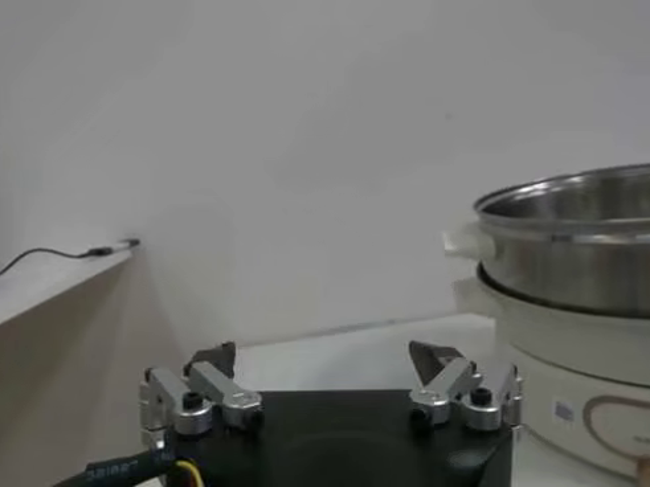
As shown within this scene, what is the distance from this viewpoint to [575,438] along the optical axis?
37.1 centimetres

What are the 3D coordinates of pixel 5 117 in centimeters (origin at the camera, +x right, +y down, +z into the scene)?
(-54.2, -21.4, 70.3)

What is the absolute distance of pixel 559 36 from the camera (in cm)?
66.0

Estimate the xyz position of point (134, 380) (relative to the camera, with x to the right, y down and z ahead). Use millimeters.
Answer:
(-355, 255, 784)

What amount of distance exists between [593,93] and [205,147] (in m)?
0.603

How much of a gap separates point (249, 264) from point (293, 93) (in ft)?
0.943

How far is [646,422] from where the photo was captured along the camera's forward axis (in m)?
0.331

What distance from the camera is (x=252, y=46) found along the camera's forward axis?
26.52 inches

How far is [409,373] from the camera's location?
579 mm

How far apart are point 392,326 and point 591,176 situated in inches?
14.23

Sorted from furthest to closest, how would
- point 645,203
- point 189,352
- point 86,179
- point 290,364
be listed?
point 189,352 → point 86,179 → point 290,364 → point 645,203

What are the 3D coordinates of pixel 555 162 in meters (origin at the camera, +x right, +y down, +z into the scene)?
(0.357, -0.126, 0.695)

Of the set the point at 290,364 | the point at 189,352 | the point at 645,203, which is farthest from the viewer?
the point at 189,352

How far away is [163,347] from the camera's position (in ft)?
2.527

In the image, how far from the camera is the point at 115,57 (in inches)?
26.81

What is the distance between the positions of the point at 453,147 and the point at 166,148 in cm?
46.3

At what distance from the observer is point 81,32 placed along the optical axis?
675mm

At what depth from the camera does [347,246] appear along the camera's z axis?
72.8 cm

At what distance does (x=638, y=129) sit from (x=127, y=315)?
2.911ft

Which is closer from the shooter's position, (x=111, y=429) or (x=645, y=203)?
(x=645, y=203)

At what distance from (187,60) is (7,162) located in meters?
0.365

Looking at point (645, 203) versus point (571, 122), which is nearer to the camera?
point (645, 203)

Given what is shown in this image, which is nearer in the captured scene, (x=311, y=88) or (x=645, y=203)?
(x=645, y=203)
